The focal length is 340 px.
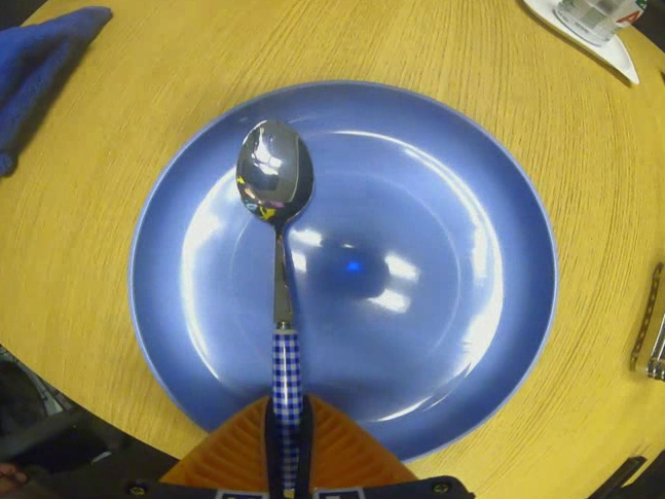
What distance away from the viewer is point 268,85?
184 mm

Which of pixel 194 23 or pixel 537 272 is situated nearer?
pixel 537 272

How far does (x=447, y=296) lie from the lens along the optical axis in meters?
0.169

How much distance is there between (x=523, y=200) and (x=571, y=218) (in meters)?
0.065

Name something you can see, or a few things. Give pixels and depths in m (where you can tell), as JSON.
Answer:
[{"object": "crumpled blue towel", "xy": [1, 97]}, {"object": "small white plate", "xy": [543, 7]}, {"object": "round wooden tabletop", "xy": [88, 225], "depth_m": 0.174}, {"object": "blue plate", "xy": [448, 193], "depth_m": 0.171}, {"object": "spoon", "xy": [276, 180], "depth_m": 0.156}]

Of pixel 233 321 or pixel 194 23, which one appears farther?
pixel 194 23

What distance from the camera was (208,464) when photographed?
2.98 inches

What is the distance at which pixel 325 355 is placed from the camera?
0.545ft

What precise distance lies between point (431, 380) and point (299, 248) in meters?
0.106

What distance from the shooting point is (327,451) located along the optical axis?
0.090 metres

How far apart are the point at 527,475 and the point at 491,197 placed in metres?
0.231

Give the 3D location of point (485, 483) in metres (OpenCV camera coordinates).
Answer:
(0.118, 0.184, 0.164)

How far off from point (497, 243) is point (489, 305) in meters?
0.038

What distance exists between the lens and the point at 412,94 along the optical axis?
154mm

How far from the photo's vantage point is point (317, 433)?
10.2 cm

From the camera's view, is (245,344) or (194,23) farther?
(194,23)

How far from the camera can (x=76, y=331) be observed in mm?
169

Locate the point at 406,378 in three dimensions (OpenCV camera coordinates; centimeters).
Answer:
(4.1, 7.7, 16.4)
